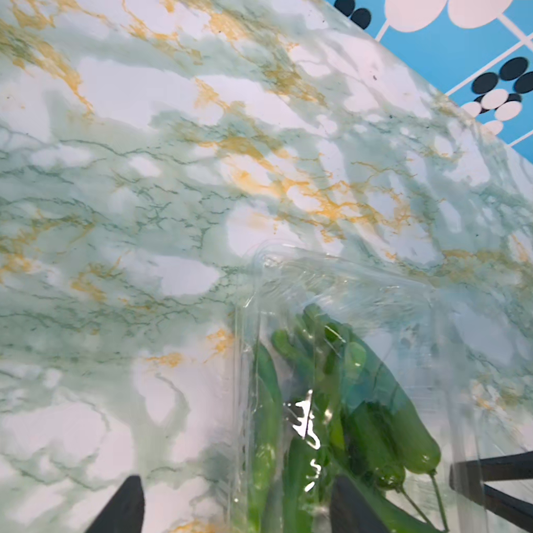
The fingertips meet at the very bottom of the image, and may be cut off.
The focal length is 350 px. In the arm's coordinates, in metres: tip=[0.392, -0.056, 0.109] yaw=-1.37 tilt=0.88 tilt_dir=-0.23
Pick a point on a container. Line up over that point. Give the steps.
Container: at (341, 306)
Going straight down, the gripper lands at: (143, 457)
Error right in the image ~ 0.137 m
Error up in the image ~ 0.090 m
Image right, in the arm's axes = (cos(yaw), sin(yaw)) = (cos(-1.37), sin(-1.37)) = (0.199, -0.980)
Image up, in the arm's axes = (-sin(yaw), cos(yaw)) = (0.980, 0.199)
Move = error right * image right + error up * image up = 0.137 * (0.199, -0.980) + 0.090 * (0.980, 0.199) = (0.115, -0.116) m
Target = tip + move = (0.392, -0.056) + (0.115, -0.116) = (0.507, -0.172) m
Distance to move = sqrt(0.115**2 + (-0.116)**2) = 0.163 m
Lined up to begin with (within 0.02 m)? 0.163 >= 0.02, so no
